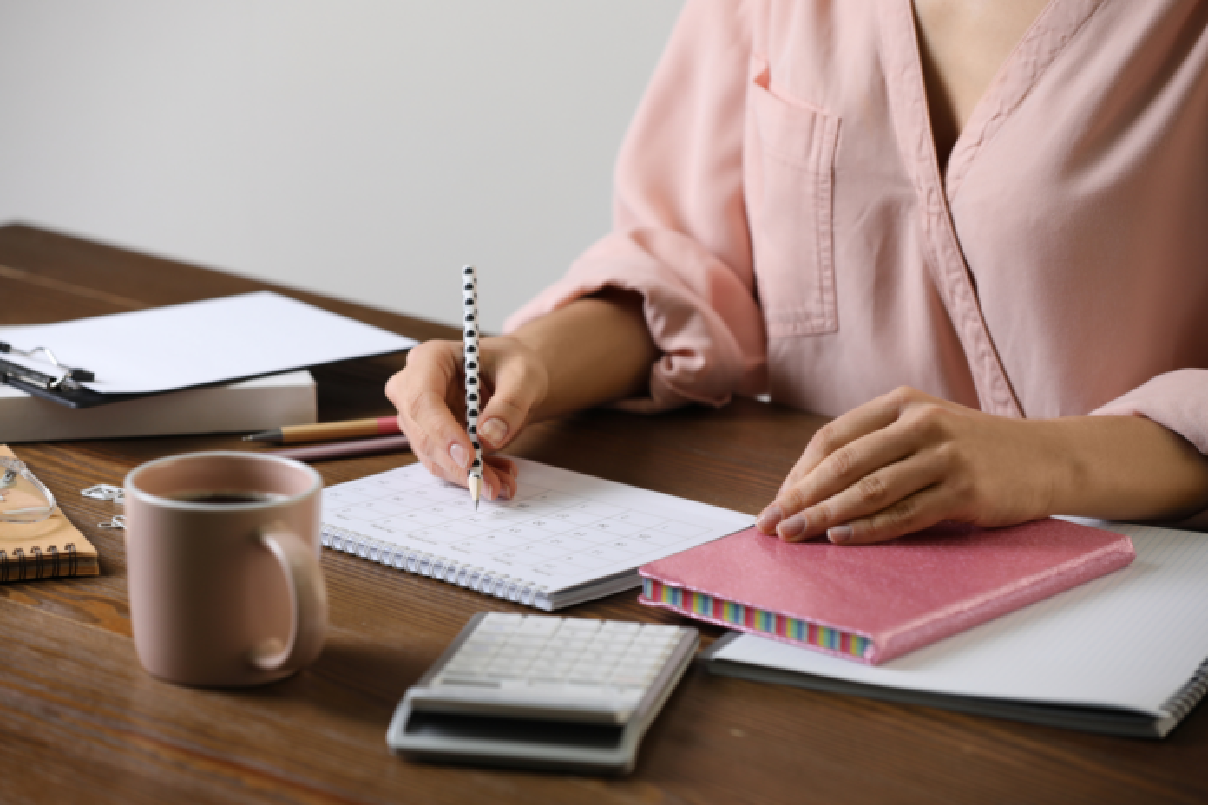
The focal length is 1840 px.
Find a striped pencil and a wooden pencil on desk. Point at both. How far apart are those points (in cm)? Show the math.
Striped pencil: at (472, 375), depth ≈ 96.1 cm
Wooden pencil on desk: at (327, 431), depth ≈ 103.3 cm
Offset across the image ≈ 9.2 cm
Depth offset = 103.3 - 96.1 = 7.2 cm
Total distance = √(offset across the image² + depth offset²) = √(9.2² + 7.2²) = 11.7 cm
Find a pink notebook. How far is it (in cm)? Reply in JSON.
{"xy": [879, 582], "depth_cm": 79.9}
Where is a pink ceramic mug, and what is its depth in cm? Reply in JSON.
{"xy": [224, 568], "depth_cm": 71.1}
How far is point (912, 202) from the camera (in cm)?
110.6
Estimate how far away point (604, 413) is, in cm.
113.1
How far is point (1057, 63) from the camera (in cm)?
102.3
